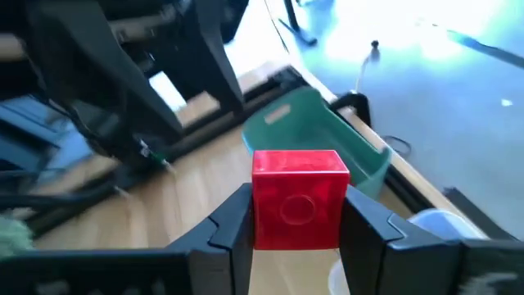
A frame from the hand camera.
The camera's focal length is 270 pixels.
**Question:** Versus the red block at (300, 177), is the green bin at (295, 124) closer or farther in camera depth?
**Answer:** farther

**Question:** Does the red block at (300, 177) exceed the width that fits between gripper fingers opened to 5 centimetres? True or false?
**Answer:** false

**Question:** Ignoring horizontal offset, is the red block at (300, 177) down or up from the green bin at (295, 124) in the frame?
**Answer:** down

